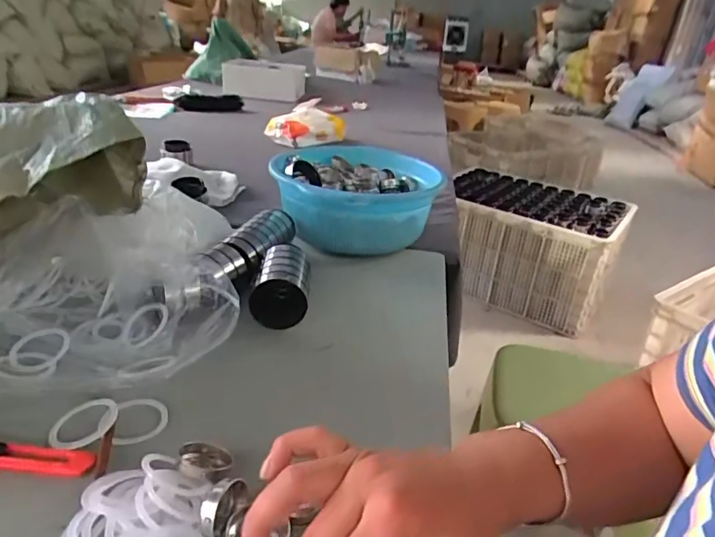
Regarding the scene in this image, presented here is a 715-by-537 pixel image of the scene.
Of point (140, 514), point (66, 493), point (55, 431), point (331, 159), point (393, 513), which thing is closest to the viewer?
point (393, 513)

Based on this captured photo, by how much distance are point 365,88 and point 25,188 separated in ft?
8.046

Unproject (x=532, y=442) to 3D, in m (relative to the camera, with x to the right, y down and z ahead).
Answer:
(0.114, 0.113, 0.340)

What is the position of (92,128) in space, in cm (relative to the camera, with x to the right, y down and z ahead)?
(-25.8, -13.6, 51.0)

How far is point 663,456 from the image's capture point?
38.3 cm

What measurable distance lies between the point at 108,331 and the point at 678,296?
155.0 cm

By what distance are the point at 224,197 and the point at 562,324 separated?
58.43 inches

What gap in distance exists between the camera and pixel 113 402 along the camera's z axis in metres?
0.493

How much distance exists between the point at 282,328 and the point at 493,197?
5.381 ft

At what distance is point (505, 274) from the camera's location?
2.066 metres

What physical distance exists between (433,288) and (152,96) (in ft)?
5.194

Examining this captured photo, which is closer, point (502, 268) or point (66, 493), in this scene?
point (66, 493)

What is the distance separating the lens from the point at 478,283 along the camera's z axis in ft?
6.907

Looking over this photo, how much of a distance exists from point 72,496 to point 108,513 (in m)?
0.058

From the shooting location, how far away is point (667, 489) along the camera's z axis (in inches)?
14.98

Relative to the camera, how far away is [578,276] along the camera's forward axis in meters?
1.890

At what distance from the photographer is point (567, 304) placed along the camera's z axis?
1.950 metres

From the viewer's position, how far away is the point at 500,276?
2.071 m

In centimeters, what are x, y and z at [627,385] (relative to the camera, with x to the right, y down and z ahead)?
(21.8, 9.4, 42.2)

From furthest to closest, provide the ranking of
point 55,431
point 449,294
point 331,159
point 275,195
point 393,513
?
point 275,195, point 331,159, point 449,294, point 55,431, point 393,513

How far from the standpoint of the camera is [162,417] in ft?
1.604

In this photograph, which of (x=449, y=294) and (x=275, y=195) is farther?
(x=275, y=195)

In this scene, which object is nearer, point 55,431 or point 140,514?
point 140,514
